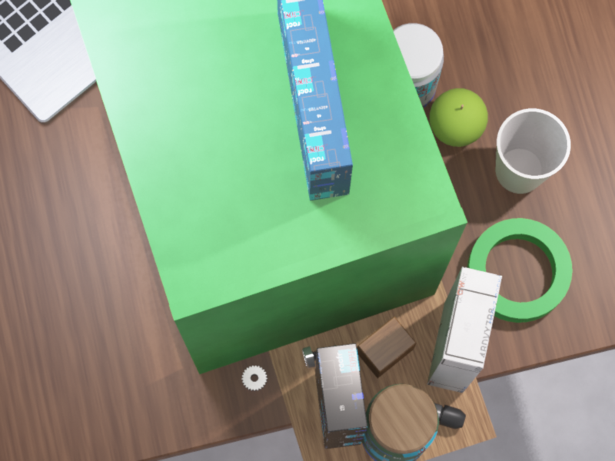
(1) Could you estimate how far the plug seen at column 450, row 416 is from the camera?
Solution: 1.48 metres
(2) In the actual world, the plug seen at column 450, row 416 is how far from point column 552, row 257?
Solution: 0.21 metres
(3) What's the depth of point column 529, row 168 in this frame?
Solution: 1.57 metres
(4) Given the box seen at column 464, row 329 and the cup seen at column 530, row 150, return the one closer to the camera.
Solution: the box
(5) Looking at this photo, what's the depth of point column 526, row 305?
Solution: 1.51 metres
(6) i need the depth for point column 420, row 82
Solution: 1.50 metres
(7) Would you say point column 249, row 186 is behind point column 552, row 257, depth-wise, from the camera's view? Reply YES or NO.
Solution: NO
(8) Along the viewing direction, how far away is point column 197, row 21?
Solution: 1.28 metres
